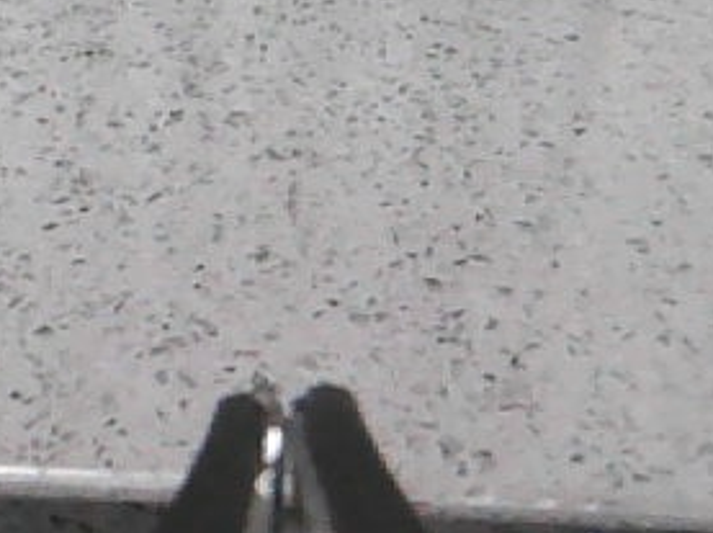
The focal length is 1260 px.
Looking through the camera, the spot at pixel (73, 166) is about 208 millimetres away.
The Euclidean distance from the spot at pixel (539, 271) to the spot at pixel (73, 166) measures 78 millimetres.
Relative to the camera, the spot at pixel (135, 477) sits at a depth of 164 millimetres.
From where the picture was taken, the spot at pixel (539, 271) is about 199 millimetres away.
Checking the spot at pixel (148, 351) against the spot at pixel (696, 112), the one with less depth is the spot at pixel (148, 351).
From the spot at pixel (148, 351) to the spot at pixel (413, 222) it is 50 millimetres.
